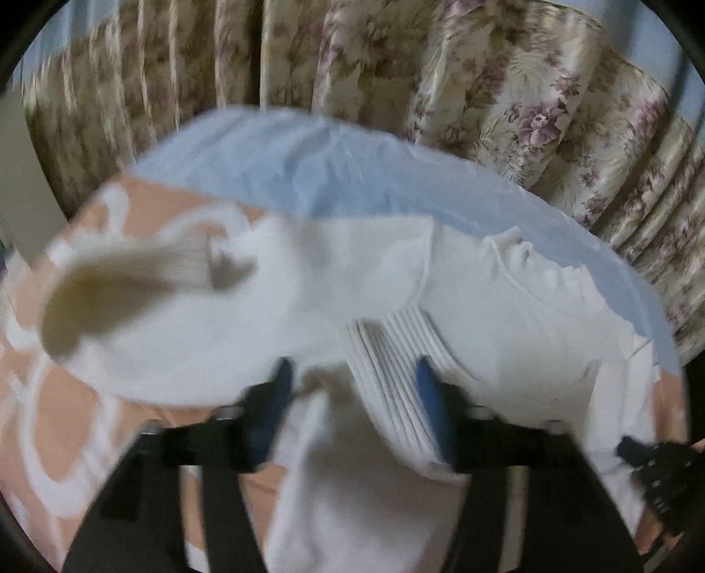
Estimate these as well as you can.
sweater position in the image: column 506, row 334
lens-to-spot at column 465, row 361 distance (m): 0.168
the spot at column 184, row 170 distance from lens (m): 0.243
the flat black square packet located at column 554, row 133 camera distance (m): no flat black square packet in view
